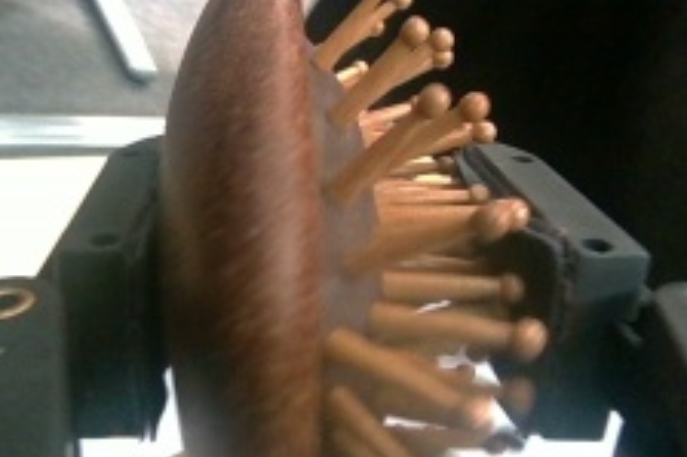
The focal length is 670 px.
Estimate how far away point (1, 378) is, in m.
0.061
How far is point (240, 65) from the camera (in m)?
0.082
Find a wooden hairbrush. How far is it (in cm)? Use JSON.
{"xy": [335, 289], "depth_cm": 8.1}
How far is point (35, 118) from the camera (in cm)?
129.2
